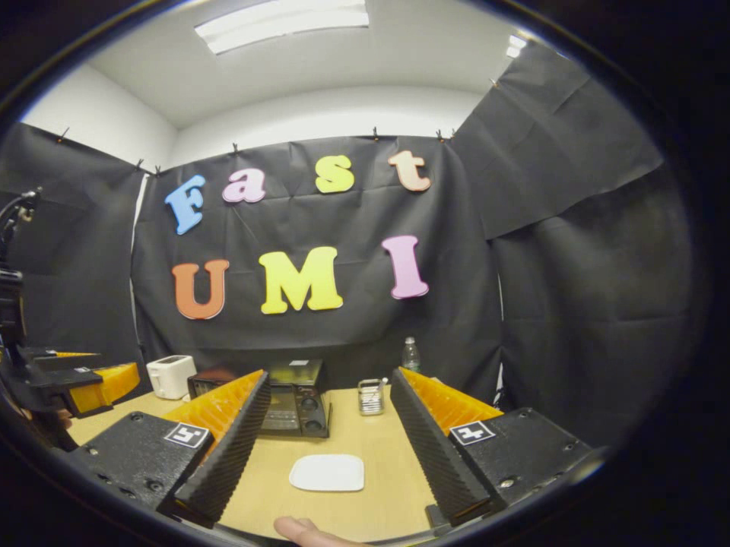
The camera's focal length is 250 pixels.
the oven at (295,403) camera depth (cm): 44.8
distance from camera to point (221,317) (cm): 90.8
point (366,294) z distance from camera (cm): 99.9
